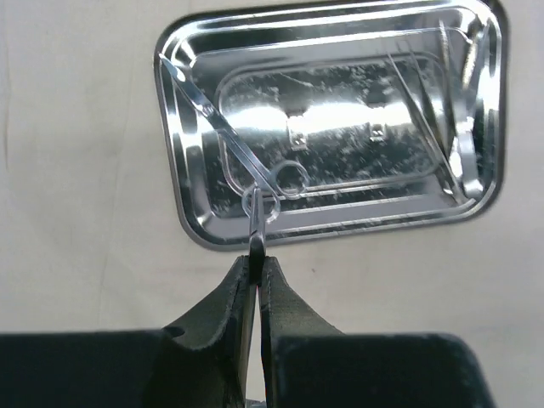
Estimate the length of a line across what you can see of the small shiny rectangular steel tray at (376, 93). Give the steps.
Physical size ≈ 24.8 cm
Opposite edges: (166, 137), (504, 99)
Size in pixels = √((504 − 166)² + (137 − 99)²) = 340 px
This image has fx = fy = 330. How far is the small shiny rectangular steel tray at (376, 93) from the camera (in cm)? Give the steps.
Distance = focal length × physical size / size in pixels = 330 × 24.8 / 340 = 24.1 cm
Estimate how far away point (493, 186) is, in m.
0.255
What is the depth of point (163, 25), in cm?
22.1
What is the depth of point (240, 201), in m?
0.247
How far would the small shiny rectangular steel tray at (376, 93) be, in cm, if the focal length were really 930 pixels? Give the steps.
Distance = focal length × physical size / size in pixels = 930 × 24.8 / 340 = 67.8 cm
